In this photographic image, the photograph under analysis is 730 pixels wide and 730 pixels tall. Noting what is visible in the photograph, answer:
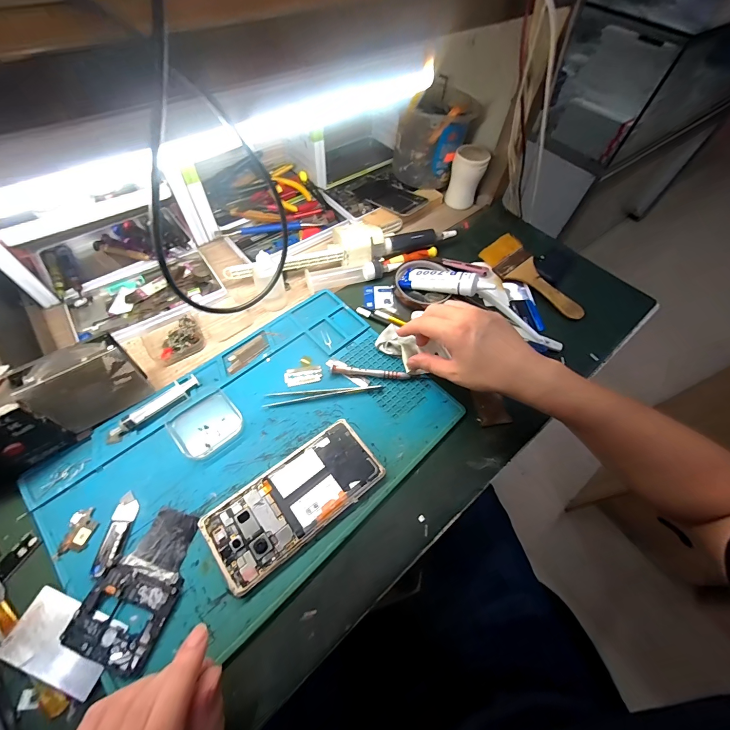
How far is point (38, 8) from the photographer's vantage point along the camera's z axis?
0.164 metres

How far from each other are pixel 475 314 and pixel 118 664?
41.0 cm

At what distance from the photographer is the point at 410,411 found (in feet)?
1.235

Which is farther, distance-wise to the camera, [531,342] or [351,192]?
[351,192]

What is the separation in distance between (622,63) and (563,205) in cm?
33.0

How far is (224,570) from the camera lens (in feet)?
0.922

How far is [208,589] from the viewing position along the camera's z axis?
11.01 inches

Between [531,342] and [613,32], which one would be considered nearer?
[531,342]

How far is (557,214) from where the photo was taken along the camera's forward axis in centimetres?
103.3

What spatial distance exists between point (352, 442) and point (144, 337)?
0.925 ft

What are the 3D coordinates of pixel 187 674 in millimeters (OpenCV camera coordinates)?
(-101, 176, 190)

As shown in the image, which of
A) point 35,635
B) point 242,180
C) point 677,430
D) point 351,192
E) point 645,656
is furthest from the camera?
point 645,656

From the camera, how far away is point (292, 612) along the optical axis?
27.4cm

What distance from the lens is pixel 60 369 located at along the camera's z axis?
11.18 inches

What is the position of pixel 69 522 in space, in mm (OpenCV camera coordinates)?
(-261, 140, 296)

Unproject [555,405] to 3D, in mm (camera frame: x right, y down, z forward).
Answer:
(176, 37, 309)

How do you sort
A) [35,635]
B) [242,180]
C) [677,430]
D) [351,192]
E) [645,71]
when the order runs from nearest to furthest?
1. [35,635]
2. [677,430]
3. [242,180]
4. [351,192]
5. [645,71]

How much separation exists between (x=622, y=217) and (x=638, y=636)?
2.089 meters

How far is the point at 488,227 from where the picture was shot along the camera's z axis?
1.876 feet

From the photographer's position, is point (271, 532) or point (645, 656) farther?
point (645, 656)

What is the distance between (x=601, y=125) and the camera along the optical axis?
0.889 meters

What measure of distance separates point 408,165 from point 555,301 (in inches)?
12.82

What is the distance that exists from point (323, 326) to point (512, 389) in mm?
236
